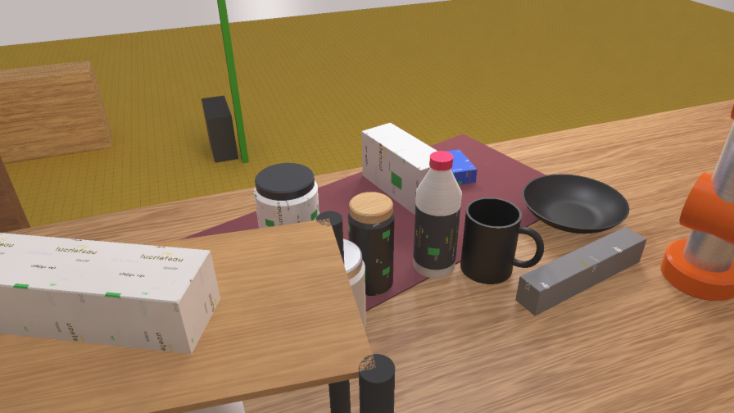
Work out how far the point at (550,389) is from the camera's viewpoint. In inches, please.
24.9
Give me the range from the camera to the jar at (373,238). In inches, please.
27.6
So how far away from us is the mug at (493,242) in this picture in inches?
29.1
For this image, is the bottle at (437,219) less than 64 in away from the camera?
Yes
